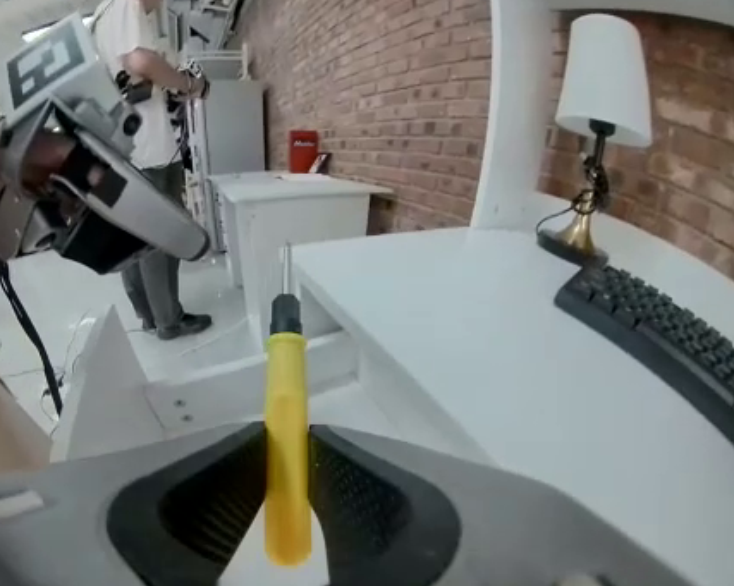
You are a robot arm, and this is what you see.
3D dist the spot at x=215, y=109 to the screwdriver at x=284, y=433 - 94 inches
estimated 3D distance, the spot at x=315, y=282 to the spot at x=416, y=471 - 7 inches
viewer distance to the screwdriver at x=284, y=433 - 4 inches
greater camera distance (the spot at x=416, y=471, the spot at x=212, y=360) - the spot at x=212, y=360
